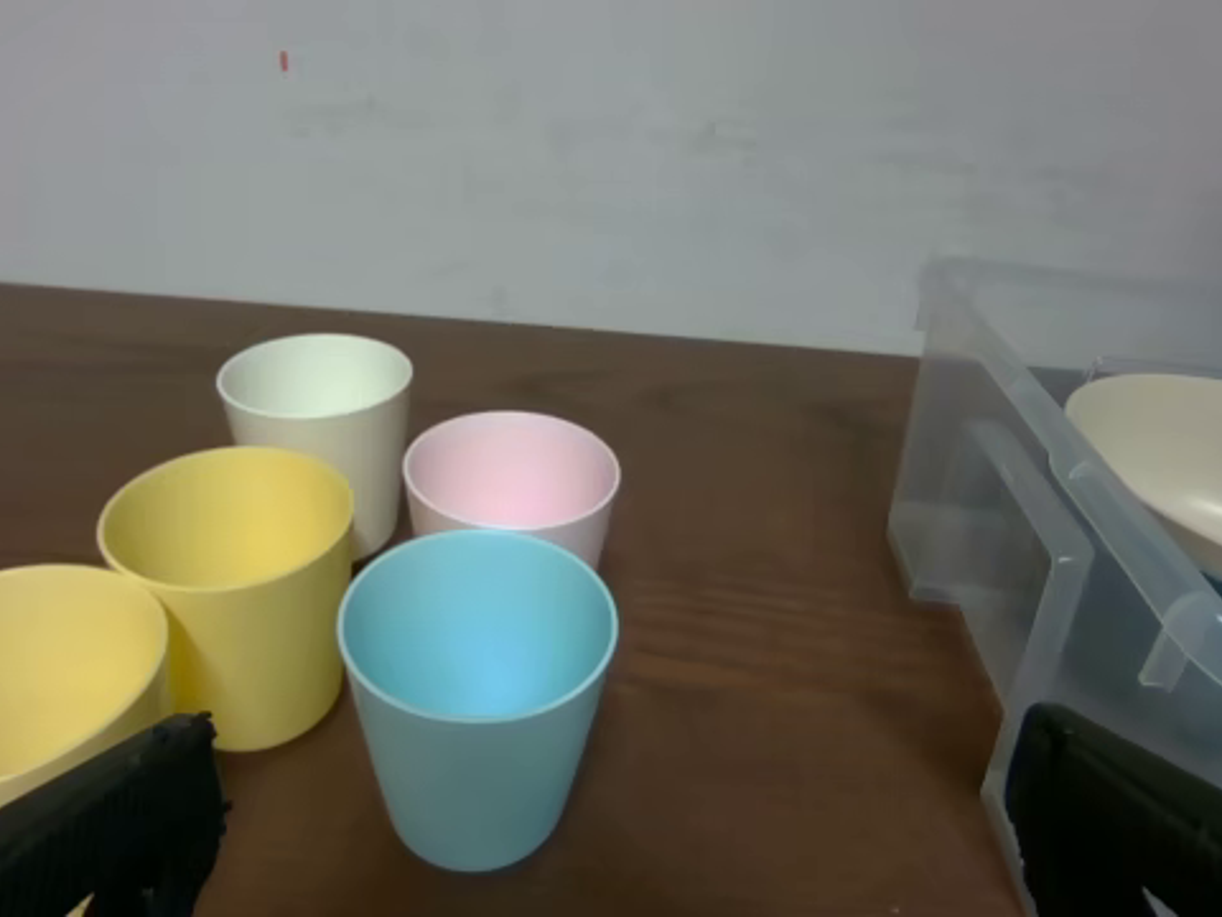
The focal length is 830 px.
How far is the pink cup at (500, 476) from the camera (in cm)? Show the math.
True size ≈ 7.6 cm
Edges: (406, 460), (612, 497)
Size in pixels = √((612 - 406)² + (497 - 460)²) = 209 px
Distance from the camera = focal length · true size / size in pixels = 830 · 7.6 / 209 = 30.2 cm
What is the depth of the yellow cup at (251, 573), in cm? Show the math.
True size ≈ 10.1 cm
Edges: (192, 454), (322, 714)
Size in pixels = √((322 - 192)² + (714 - 454)²) = 291 px
Distance from the camera = focal length · true size / size in pixels = 830 · 10.1 / 291 = 28.8 cm
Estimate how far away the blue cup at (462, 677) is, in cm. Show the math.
True size ≈ 10.0 cm
Edges: (411, 850), (506, 533)
Size in pixels = √((506 - 411)² + (850 - 533)²) = 331 px
Distance from the camera = focal length · true size / size in pixels = 830 · 10.0 / 331 = 25.1 cm
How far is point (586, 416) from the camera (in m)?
0.502
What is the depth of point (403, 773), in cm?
22.1
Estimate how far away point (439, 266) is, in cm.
59.2
